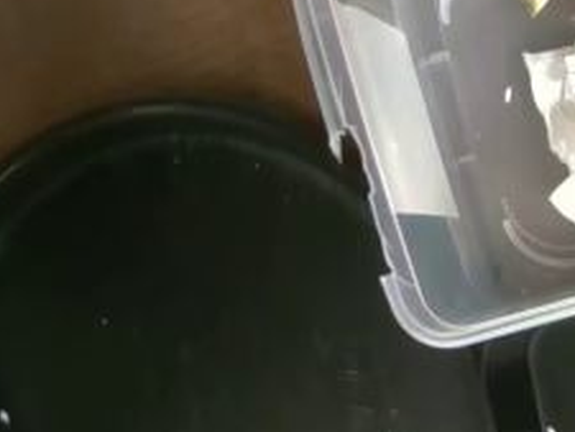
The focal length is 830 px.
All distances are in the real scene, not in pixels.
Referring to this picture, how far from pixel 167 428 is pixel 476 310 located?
213mm

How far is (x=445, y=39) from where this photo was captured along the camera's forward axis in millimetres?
368

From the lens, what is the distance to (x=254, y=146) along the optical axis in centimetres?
41.4

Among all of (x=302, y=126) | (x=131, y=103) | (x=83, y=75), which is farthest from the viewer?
(x=83, y=75)

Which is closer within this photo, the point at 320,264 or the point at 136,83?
the point at 320,264

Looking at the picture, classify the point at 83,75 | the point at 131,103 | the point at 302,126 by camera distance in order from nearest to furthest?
1. the point at 302,126
2. the point at 131,103
3. the point at 83,75

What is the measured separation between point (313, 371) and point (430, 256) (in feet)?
0.43

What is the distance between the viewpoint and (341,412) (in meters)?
0.39

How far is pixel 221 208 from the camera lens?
0.42m

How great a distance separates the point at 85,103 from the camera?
475mm

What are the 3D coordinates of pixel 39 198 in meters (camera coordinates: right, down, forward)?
(-0.128, -0.008, 0.478)

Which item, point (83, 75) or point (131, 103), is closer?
point (131, 103)

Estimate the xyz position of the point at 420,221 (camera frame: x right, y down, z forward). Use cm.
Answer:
(4.7, 0.2, 29.2)

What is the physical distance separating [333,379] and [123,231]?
13.8cm

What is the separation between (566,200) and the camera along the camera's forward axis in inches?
12.32

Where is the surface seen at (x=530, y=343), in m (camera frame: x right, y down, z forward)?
(0.105, 0.055, 0.345)

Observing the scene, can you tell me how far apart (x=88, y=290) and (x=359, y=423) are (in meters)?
0.17

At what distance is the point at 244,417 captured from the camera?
416 mm

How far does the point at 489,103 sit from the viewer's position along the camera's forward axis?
1.171 ft

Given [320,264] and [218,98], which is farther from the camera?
[218,98]

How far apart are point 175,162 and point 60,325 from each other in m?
0.11

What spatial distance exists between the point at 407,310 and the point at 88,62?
0.28 meters

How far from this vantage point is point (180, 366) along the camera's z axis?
435 millimetres
